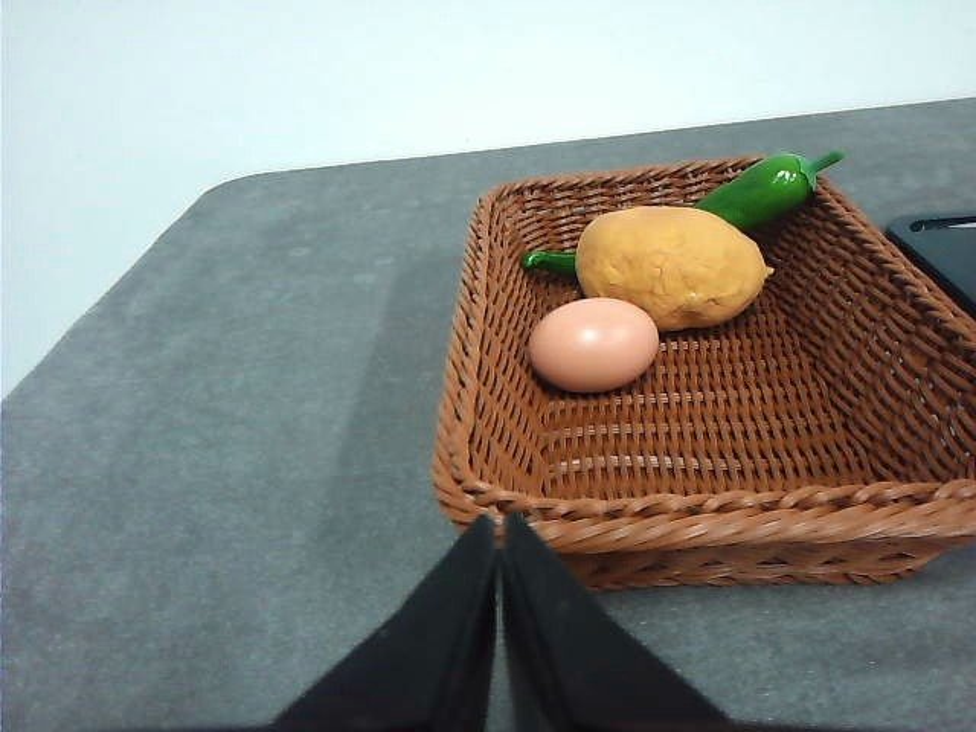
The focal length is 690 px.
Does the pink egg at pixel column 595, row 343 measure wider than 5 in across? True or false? False
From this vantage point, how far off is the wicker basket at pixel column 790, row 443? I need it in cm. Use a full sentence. Looking through the camera, the wicker basket at pixel column 790, row 443 is about 29.1 cm away.
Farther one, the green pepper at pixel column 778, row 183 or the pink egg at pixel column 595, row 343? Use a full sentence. For the green pepper at pixel column 778, row 183 versus the pink egg at pixel column 595, row 343, the deeper object is the green pepper.
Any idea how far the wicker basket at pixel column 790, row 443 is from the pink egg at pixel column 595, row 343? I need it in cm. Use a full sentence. The direct distance between the wicker basket at pixel column 790, row 443 and the pink egg at pixel column 595, row 343 works out to 9.1 cm.
